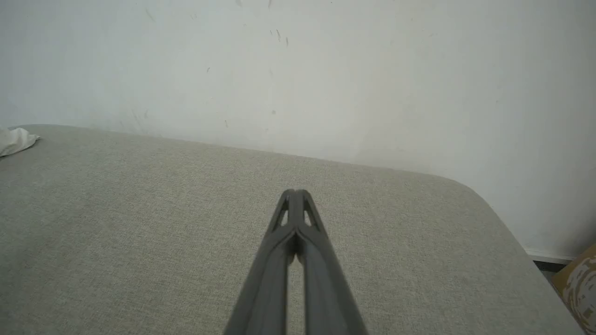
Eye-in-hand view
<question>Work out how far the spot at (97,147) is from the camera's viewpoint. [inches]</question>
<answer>The spot at (97,147) sits about 17 in away.</answer>
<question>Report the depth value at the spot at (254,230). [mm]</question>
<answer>Its depth is about 279 mm.</answer>
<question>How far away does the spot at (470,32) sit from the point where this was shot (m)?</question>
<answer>0.40 m or so.</answer>
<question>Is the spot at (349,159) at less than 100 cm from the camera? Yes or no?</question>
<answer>yes</answer>
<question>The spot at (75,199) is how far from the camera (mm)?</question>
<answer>Estimated at 294 mm.</answer>
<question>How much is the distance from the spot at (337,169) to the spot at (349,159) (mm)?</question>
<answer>My estimate is 165 mm.</answer>
